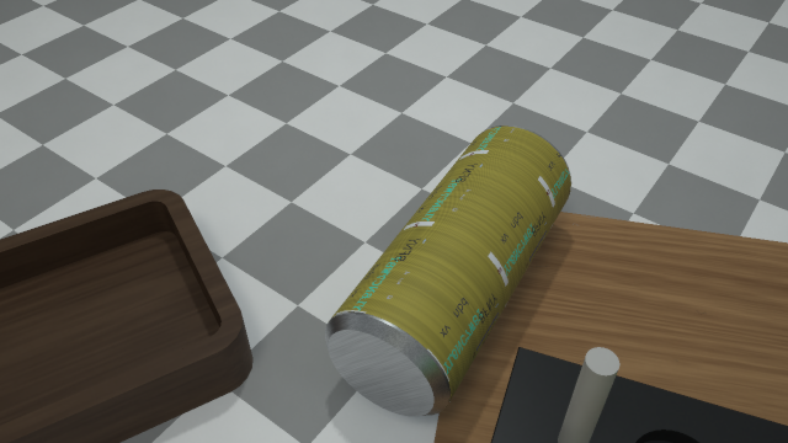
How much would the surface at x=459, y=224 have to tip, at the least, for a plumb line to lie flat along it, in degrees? 87°
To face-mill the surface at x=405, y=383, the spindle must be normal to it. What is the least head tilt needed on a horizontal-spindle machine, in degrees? 0°
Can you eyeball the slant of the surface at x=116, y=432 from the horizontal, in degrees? 90°
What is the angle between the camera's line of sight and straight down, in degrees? 45°
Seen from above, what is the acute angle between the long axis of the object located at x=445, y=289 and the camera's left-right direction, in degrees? 60°
